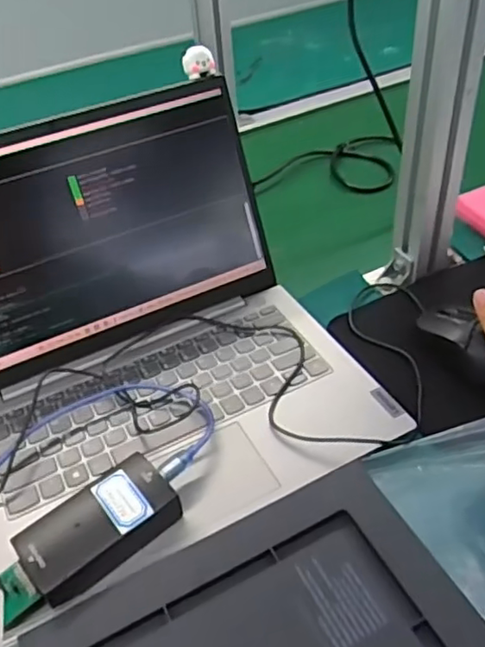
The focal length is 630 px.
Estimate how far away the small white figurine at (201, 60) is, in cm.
56.0
